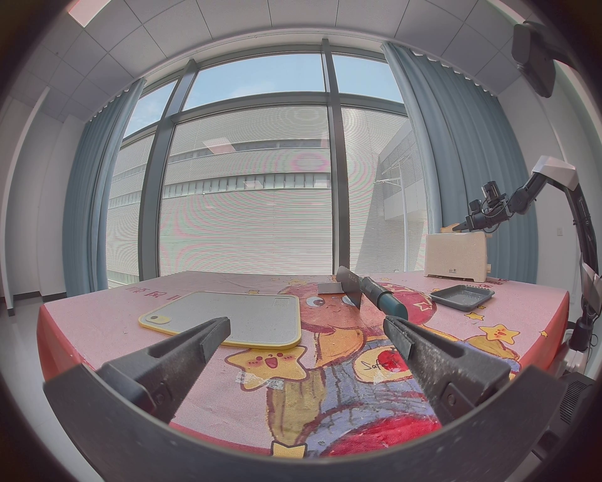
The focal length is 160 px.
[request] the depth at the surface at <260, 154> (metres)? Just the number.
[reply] 0.925
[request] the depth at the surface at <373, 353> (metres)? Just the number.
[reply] 0.126
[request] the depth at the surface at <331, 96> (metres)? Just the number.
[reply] 0.786
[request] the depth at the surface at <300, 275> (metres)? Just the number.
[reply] 0.517
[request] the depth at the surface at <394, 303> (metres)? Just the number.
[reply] 0.141
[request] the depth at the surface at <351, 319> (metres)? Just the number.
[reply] 0.203
